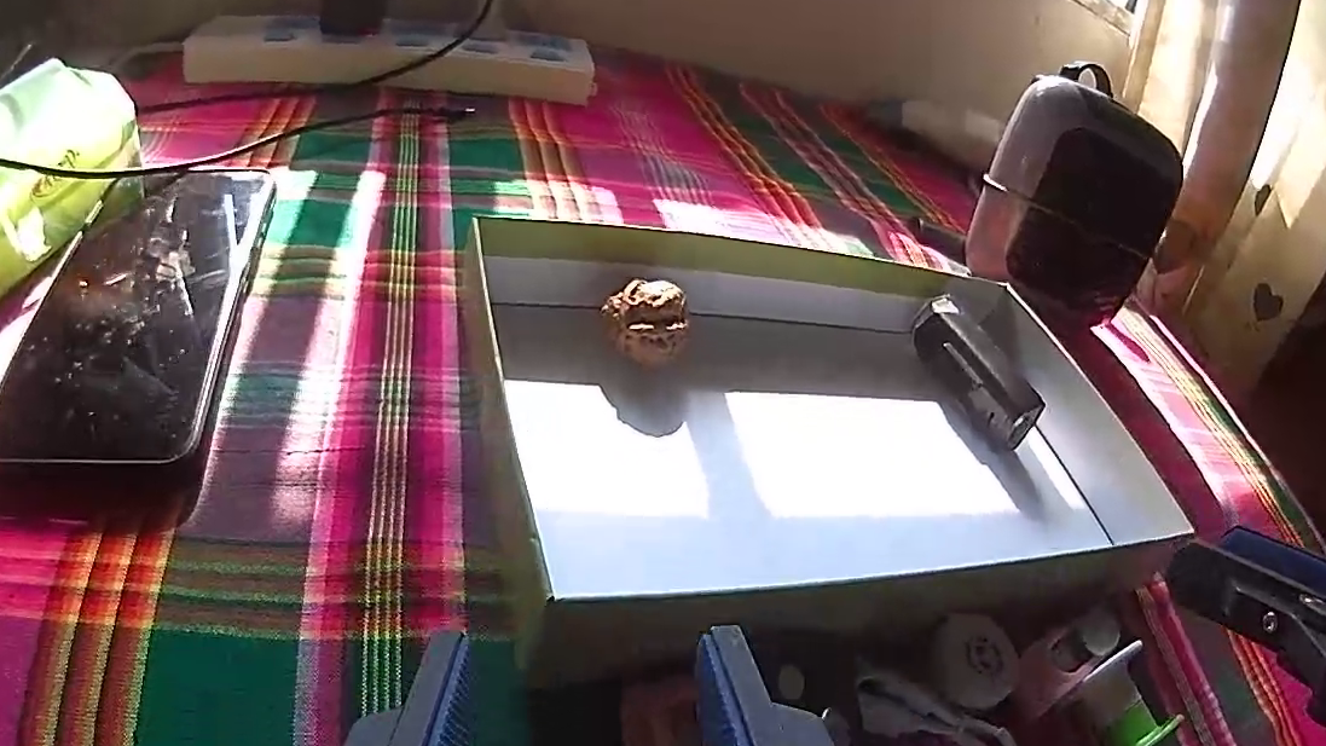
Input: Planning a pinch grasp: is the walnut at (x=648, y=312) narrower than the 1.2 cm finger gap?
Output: nope
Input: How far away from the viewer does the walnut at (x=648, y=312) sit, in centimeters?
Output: 23.5 cm
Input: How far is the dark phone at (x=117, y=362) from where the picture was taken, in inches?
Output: 7.6 in
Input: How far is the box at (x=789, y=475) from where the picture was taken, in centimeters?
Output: 22.9 cm
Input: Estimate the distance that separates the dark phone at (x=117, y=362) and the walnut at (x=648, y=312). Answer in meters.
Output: 0.168 m
